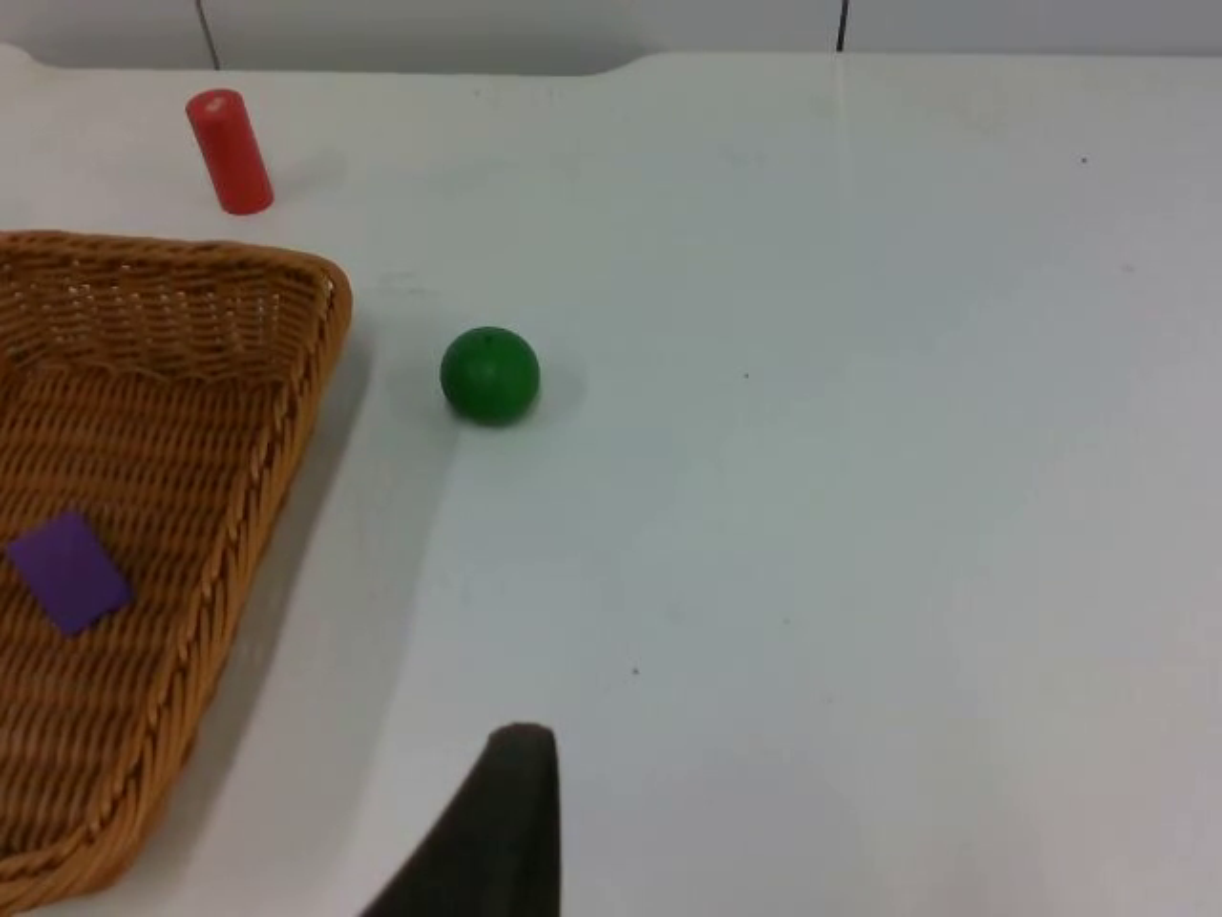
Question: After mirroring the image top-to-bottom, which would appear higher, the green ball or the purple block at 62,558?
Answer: the purple block

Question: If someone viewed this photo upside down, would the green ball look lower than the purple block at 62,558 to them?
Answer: yes

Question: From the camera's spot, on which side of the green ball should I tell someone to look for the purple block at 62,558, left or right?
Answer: left

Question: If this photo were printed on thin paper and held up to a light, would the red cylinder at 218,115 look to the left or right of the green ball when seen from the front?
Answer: left

